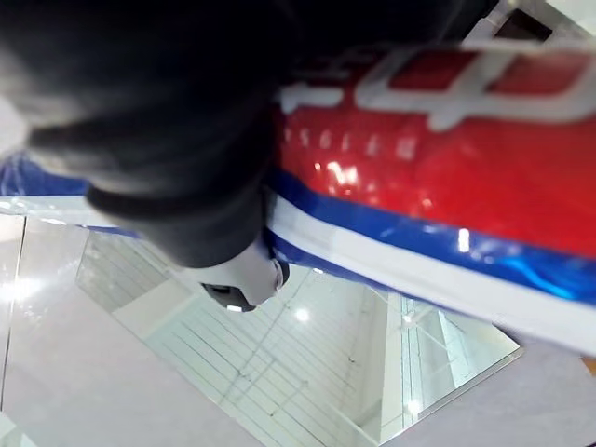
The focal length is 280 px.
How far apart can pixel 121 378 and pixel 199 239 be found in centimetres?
89.6

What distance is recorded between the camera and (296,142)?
0.066 m

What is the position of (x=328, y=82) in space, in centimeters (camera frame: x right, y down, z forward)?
(0.8, -3.3, 6.1)

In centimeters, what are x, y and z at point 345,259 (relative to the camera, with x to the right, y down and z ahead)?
(1.4, 0.6, 7.0)

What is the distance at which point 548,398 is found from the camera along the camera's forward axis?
466mm

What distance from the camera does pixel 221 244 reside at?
0.073 m

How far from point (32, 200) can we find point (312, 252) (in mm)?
120

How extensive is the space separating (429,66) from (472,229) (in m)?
0.032

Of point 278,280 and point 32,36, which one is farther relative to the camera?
point 278,280

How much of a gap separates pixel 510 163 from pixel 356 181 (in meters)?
0.027

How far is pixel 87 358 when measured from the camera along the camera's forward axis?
30.59 inches

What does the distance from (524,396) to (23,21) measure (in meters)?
0.699

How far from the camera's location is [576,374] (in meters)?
0.440

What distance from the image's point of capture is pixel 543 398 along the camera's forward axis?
0.469 metres

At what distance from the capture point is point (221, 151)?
5.9 centimetres

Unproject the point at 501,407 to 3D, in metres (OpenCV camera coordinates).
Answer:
(0.381, 0.312, 0.498)

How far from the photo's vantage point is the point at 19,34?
0.119 ft

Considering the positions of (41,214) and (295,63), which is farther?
(41,214)

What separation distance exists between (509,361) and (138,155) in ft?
2.045

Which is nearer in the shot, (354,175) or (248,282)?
(354,175)

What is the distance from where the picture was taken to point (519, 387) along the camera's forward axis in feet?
1.570

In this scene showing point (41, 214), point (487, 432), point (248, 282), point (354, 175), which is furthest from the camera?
point (487, 432)

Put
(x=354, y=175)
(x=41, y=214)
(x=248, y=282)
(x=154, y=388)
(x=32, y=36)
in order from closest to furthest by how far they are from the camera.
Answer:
(x=32, y=36), (x=354, y=175), (x=248, y=282), (x=41, y=214), (x=154, y=388)
